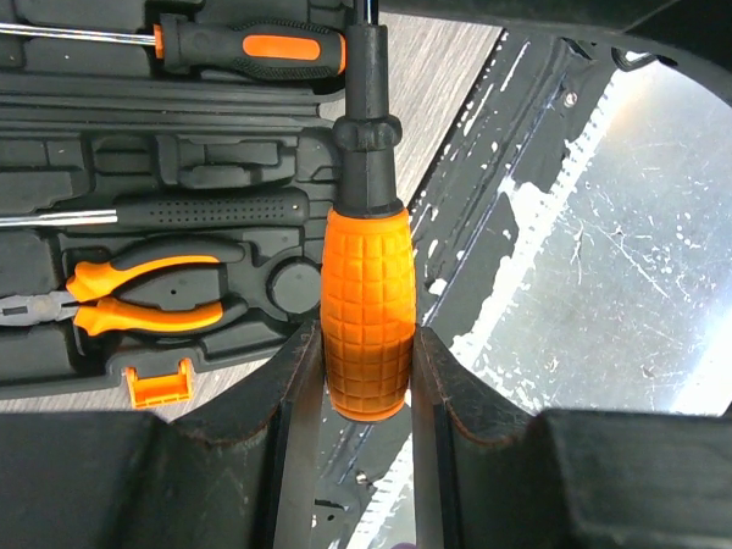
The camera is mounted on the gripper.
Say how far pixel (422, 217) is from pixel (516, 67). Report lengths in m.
Around 0.13 m, point to point.
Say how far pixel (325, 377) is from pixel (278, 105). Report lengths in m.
Around 0.17 m, point to point.
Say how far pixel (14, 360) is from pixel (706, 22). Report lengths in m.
Around 0.31 m, point to point.
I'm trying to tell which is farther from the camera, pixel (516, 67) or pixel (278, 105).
I'd go with pixel (516, 67).
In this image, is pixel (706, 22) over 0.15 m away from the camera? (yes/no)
no
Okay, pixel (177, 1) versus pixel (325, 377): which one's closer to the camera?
It's pixel (325, 377).
